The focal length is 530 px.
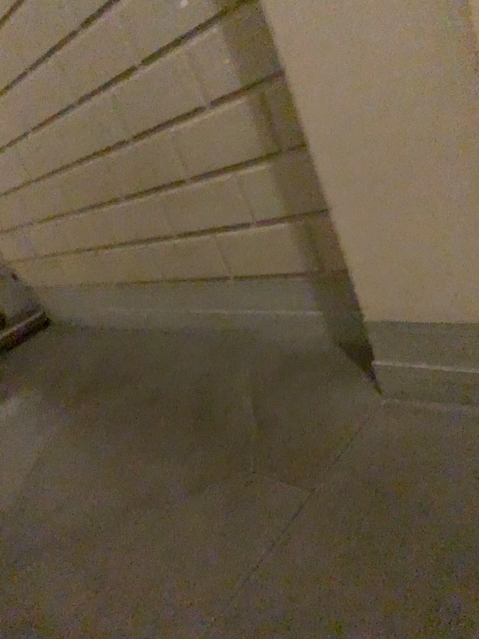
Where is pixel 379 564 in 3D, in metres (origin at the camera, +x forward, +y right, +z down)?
(1.40, 0.37, 0.66)

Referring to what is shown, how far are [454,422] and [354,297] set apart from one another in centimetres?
55

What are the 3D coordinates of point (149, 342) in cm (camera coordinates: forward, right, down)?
(357, -60, 20)

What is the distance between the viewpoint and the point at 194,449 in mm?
2232

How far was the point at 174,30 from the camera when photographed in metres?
2.19

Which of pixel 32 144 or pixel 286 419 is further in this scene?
pixel 32 144

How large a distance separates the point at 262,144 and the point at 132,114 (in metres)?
0.81

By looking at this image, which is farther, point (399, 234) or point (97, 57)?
point (97, 57)

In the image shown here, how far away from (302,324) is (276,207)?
0.62 meters

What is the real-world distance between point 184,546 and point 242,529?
203mm

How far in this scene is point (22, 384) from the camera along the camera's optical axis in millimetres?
3801

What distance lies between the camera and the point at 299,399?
2.26 metres

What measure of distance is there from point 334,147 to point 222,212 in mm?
1074

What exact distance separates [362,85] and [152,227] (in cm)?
182

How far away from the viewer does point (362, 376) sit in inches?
88.0

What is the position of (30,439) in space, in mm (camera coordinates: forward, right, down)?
(2951, -1160, 706)

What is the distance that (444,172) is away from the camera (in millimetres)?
1437

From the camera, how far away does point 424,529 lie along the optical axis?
144 cm

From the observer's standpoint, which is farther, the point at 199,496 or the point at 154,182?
the point at 154,182

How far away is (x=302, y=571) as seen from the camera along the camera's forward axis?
1477mm

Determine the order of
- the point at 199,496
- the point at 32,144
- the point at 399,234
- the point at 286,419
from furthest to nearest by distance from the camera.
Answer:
the point at 32,144 → the point at 286,419 → the point at 199,496 → the point at 399,234

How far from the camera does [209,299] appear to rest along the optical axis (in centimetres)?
308

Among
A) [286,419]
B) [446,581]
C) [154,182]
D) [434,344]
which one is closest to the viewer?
[446,581]
